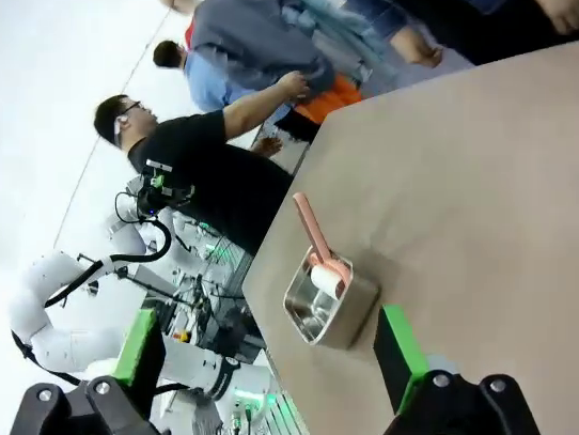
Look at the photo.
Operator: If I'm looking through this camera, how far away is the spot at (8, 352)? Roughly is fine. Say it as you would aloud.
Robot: one hundred twenty-eight inches
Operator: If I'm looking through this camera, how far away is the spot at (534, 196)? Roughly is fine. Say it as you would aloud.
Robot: thirteen inches
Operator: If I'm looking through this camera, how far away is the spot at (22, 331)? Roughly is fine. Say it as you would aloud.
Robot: thirty inches
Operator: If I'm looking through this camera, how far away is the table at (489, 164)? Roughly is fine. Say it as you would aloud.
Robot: sixteen inches
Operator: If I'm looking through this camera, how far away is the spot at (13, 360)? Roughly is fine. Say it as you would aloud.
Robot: one hundred twenty-six inches
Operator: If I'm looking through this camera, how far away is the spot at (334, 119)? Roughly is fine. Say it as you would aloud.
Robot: forty-two inches
